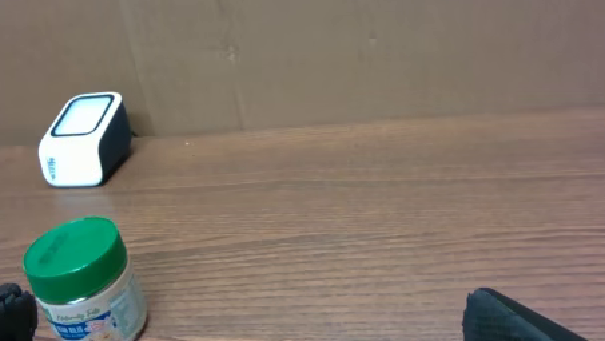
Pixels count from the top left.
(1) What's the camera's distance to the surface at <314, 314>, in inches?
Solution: Approximately 13.0 in.
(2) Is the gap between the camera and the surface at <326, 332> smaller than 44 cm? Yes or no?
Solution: yes
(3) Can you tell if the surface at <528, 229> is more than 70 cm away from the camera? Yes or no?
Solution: no
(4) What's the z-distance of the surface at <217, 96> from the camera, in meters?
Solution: About 0.632 m.
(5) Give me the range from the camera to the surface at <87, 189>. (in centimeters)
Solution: I'd estimate 53.8 cm.
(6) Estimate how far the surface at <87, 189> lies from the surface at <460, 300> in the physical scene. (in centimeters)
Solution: Close to 44.9 cm.
